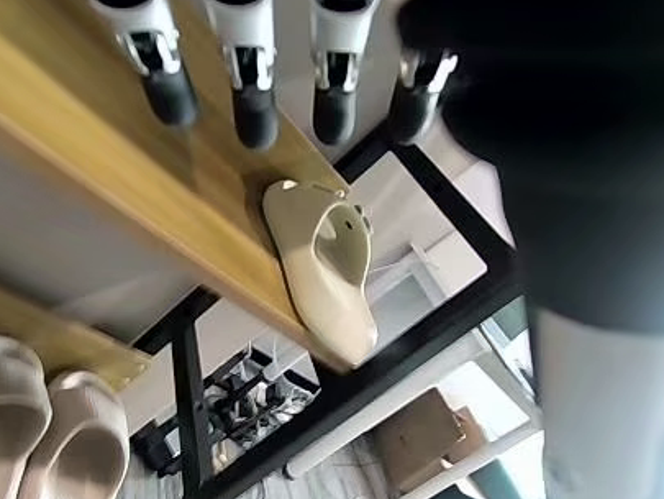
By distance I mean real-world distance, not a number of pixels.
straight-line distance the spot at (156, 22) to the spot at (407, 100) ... 7.9 cm
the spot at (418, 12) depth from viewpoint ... 6.8 cm
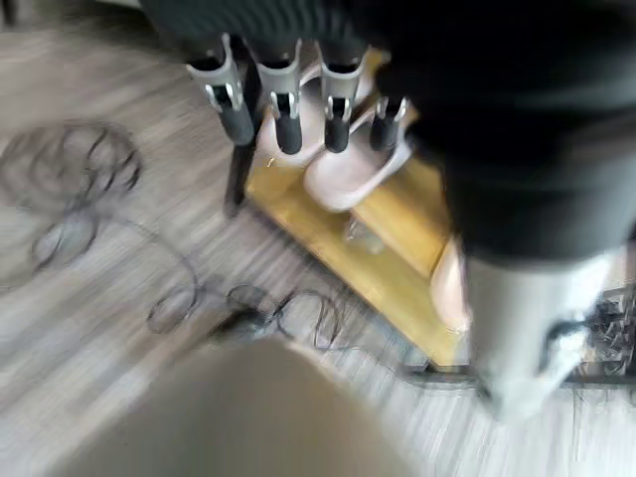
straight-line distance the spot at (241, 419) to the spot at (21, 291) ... 55.9 cm
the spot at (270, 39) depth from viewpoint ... 7.5 cm
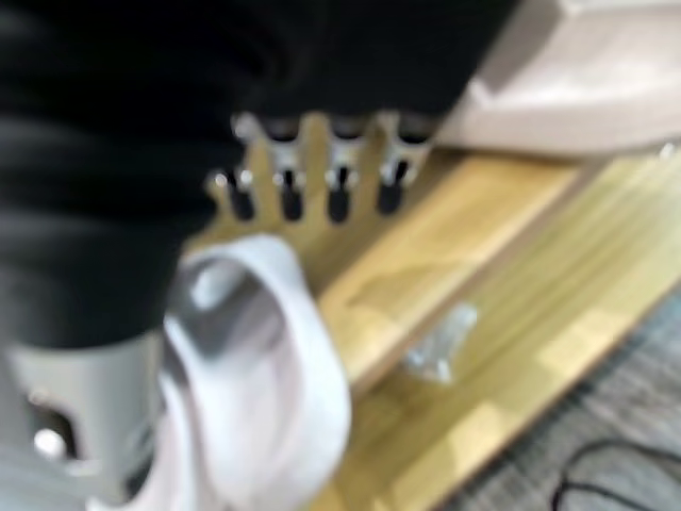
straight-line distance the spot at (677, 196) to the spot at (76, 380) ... 49.2 cm
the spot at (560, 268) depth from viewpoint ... 36.3 cm
